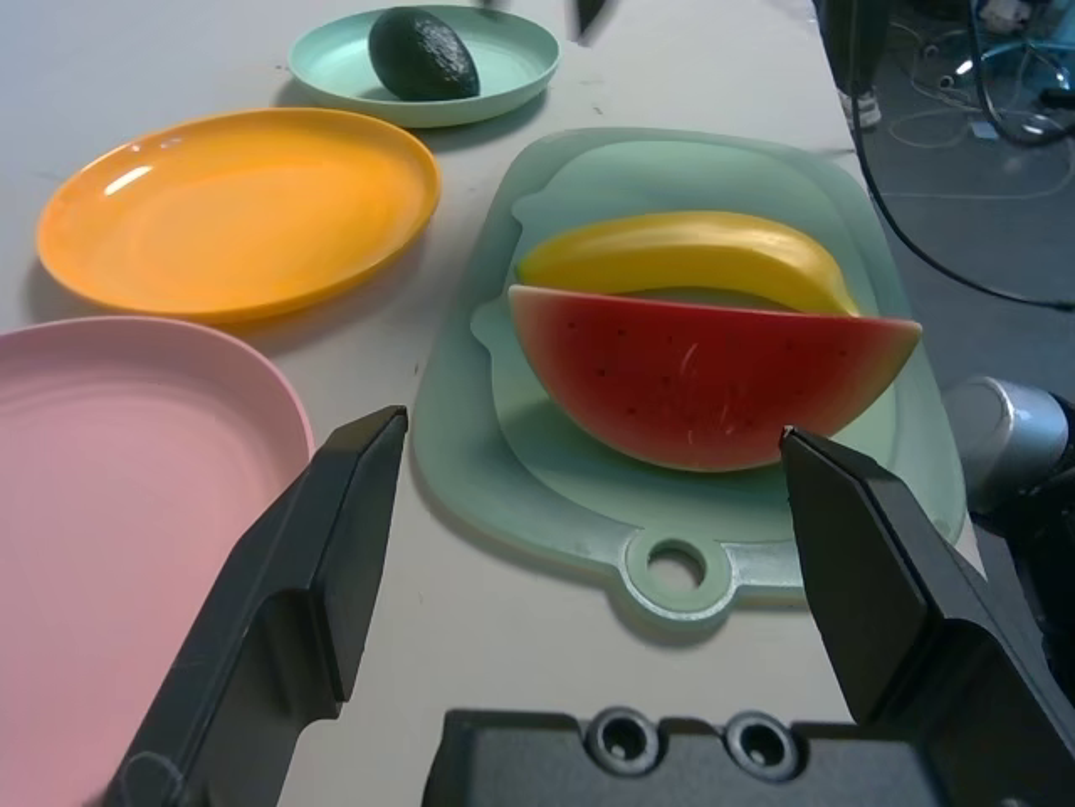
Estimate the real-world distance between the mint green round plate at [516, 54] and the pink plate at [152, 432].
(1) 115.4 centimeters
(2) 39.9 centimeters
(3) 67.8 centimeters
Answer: (2)
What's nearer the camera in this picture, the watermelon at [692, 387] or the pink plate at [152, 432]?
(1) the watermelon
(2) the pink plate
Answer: (1)
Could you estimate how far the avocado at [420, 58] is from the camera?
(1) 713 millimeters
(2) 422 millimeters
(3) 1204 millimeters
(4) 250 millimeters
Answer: (2)
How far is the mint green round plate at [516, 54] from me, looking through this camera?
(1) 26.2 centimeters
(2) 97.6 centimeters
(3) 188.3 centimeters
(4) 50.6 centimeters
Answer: (4)
